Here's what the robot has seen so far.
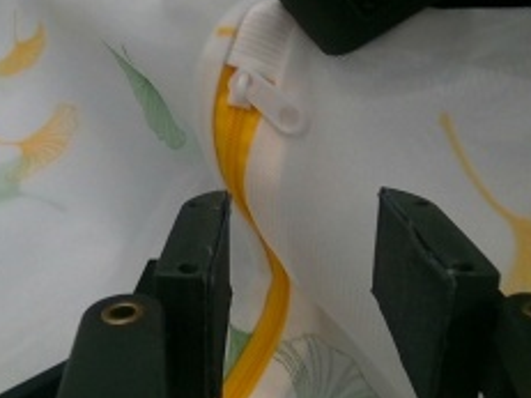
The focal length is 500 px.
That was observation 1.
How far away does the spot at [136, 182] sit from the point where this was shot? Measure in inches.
Roughly 9.3 in.
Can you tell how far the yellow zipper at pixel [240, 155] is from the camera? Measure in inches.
Roughly 5.4 in.
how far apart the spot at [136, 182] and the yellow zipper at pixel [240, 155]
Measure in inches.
Roughly 4.5 in.
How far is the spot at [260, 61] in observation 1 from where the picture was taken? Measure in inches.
Roughly 5.1 in.
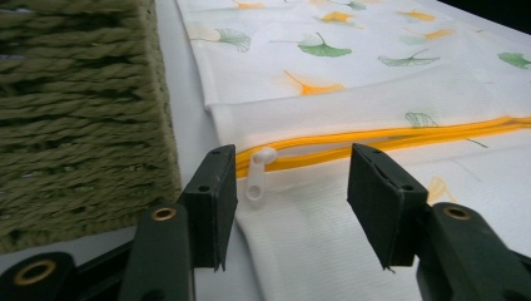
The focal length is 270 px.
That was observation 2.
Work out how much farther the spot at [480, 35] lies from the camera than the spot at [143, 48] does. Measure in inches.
Roughly 11.8 in.
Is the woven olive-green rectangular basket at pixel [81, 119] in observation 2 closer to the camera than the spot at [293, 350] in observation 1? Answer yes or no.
Yes.
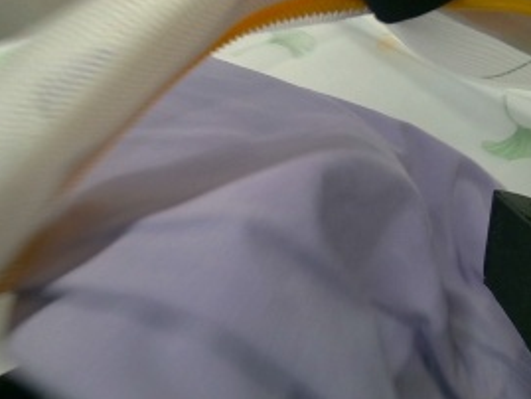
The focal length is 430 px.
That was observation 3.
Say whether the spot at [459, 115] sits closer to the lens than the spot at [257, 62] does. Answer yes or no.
Yes.
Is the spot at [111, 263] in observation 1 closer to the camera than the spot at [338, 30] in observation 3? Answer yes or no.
Yes.
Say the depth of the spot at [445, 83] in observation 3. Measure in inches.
Roughly 10.6 in.
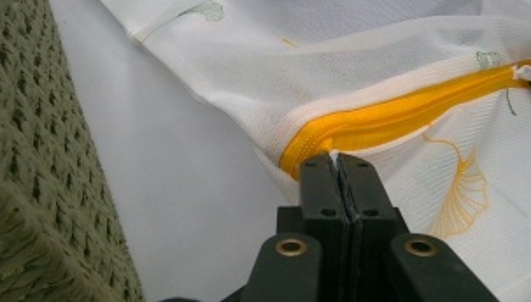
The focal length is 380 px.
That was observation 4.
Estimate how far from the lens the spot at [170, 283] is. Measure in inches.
Roughly 6.5 in.
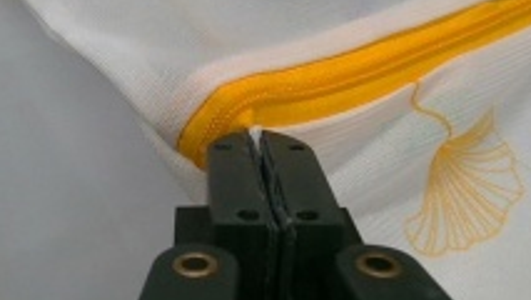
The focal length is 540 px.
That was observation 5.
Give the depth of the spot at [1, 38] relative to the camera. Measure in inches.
Roughly 8.8 in.
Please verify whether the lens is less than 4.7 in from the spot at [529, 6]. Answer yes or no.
No.
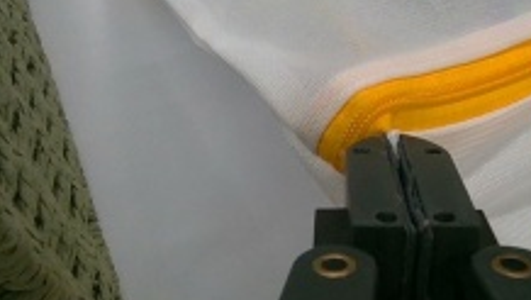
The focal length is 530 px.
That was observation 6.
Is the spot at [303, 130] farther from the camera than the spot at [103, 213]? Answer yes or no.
No.
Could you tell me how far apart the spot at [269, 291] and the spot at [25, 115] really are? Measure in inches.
Roughly 3.2 in.
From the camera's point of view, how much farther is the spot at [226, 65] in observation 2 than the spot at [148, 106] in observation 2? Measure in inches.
Roughly 6.0 in.
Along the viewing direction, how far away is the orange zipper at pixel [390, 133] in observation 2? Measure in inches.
Roughly 7.1 in.
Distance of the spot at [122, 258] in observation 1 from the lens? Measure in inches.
Roughly 8.0 in.
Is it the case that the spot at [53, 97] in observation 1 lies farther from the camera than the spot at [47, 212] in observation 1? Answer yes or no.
Yes.
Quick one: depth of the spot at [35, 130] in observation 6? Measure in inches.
Roughly 5.7 in.
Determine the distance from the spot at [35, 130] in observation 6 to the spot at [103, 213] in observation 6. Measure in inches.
Roughly 1.8 in.
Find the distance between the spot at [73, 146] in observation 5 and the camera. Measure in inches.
Roughly 7.4 in.
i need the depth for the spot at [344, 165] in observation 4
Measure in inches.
Roughly 4.0 in.
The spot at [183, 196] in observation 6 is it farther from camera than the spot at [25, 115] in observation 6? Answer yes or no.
Yes.
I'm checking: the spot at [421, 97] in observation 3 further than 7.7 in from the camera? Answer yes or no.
Yes.
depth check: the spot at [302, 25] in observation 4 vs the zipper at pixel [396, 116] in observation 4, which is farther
The spot at [302, 25] in observation 4.
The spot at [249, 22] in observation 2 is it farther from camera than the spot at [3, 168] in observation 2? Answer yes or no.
Yes.
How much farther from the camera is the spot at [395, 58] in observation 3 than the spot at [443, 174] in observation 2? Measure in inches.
5.4 in.
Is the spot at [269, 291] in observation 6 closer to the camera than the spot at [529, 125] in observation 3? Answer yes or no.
Yes.
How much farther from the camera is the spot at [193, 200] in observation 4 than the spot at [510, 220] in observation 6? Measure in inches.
1.5 in.
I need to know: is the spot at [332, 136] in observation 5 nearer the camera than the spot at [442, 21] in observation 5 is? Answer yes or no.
Yes.
